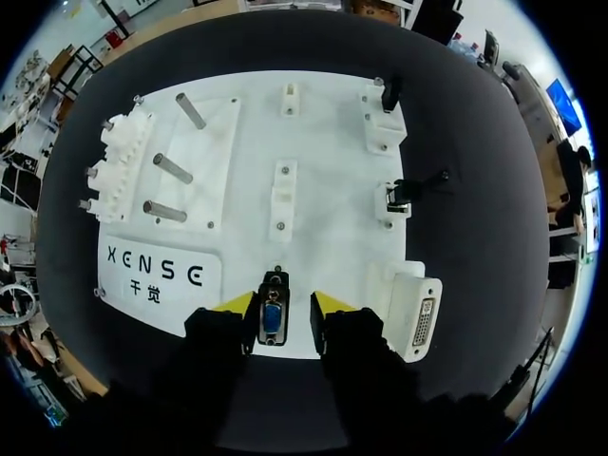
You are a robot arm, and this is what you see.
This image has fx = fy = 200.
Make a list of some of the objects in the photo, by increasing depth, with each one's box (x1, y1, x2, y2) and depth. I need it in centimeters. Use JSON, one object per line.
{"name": "metal peg", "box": [143, 200, 187, 222], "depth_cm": 9.4}
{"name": "metal peg", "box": [153, 153, 193, 184], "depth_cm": 9.8}
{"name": "metal peg", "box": [176, 93, 206, 130], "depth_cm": 10.7}
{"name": "white plastic board", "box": [100, 71, 406, 358], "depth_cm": 15.0}

